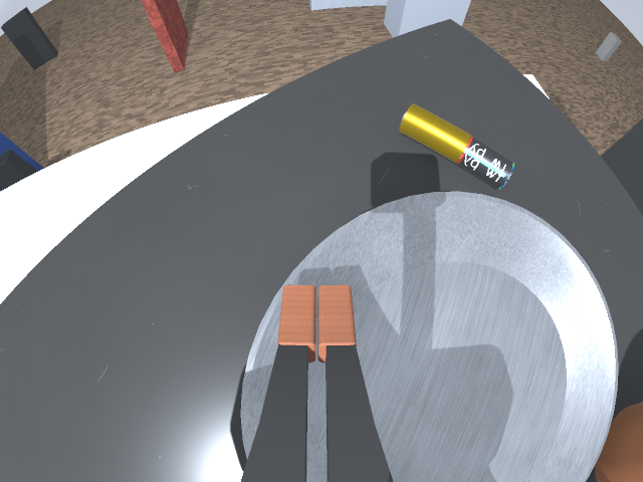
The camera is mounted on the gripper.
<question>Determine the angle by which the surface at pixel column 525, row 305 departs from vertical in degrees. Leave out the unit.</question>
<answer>90</answer>
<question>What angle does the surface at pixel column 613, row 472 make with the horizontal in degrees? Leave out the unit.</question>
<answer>76</answer>
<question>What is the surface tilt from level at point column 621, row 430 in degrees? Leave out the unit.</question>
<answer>75</answer>
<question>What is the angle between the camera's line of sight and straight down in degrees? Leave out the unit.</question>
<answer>18</answer>
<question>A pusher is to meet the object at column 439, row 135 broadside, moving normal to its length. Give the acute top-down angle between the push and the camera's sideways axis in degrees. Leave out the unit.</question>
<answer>56</answer>
